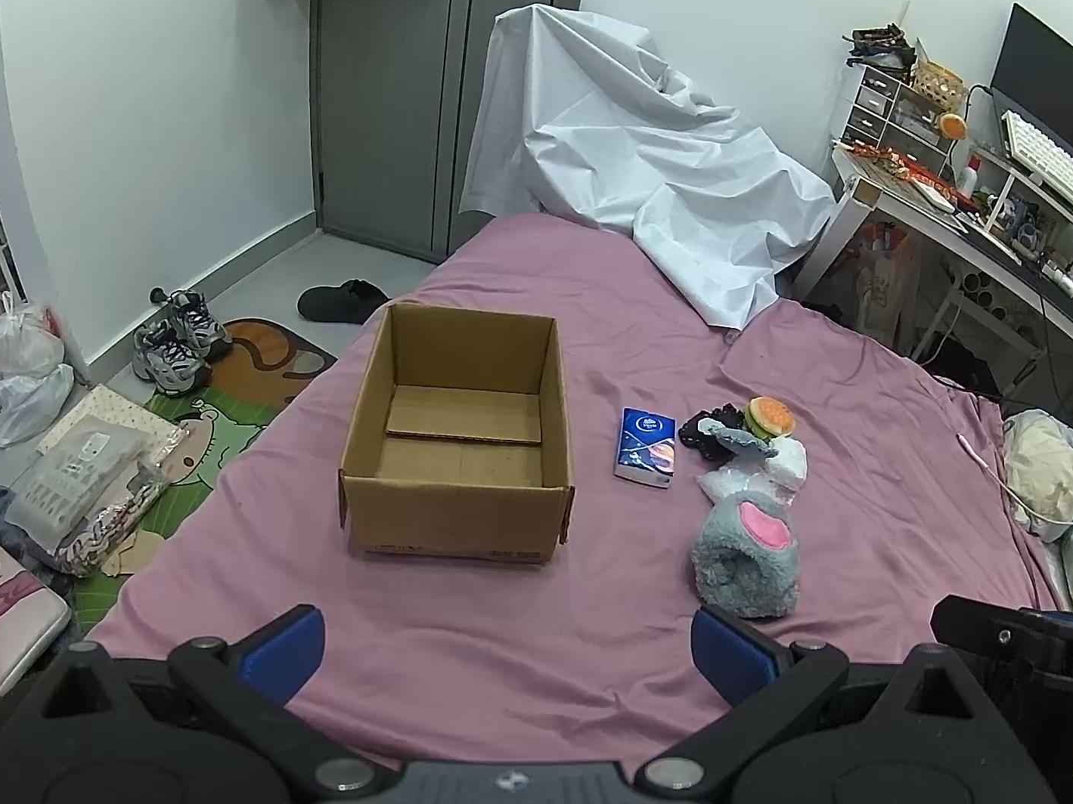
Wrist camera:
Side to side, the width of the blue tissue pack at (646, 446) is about 5 cm.
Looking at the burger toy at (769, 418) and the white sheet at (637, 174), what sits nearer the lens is the burger toy.
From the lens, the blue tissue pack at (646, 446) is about 48 cm away.
